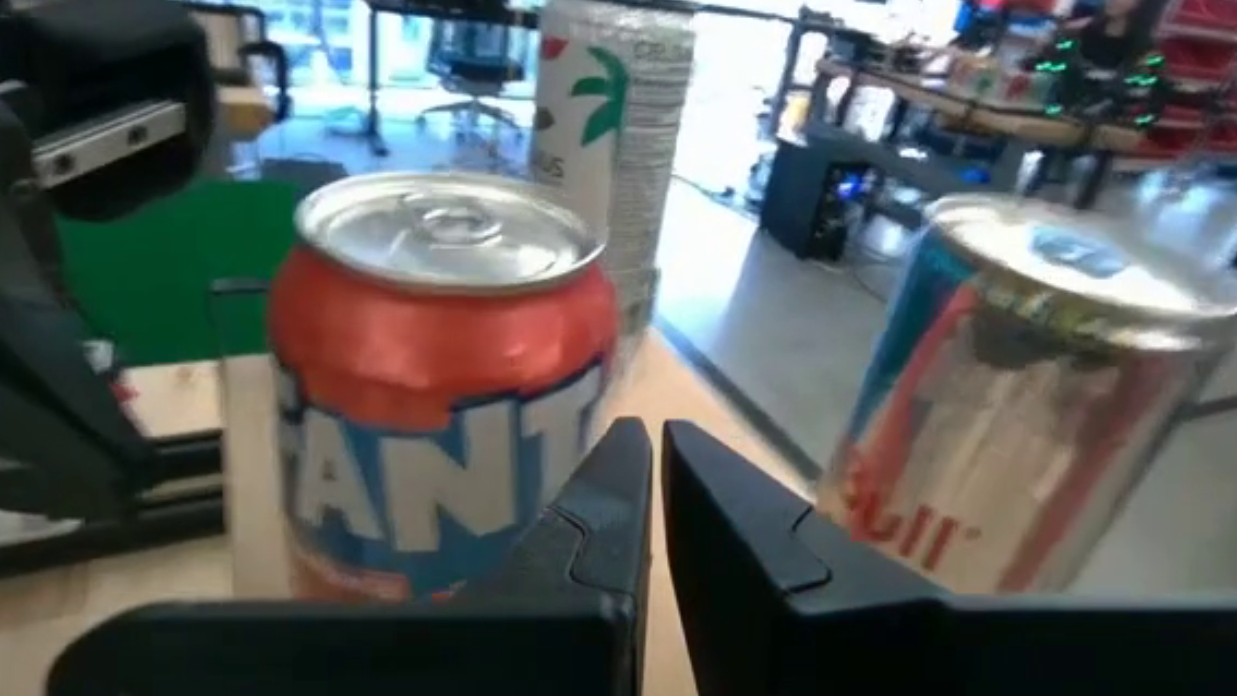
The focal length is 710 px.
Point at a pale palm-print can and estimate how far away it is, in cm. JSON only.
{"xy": [614, 33], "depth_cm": 22.8}
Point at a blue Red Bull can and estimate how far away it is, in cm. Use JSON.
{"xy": [1059, 332], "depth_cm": 10.8}
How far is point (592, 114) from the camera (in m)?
0.239
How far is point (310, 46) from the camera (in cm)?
380.7
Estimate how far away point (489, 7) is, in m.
3.588
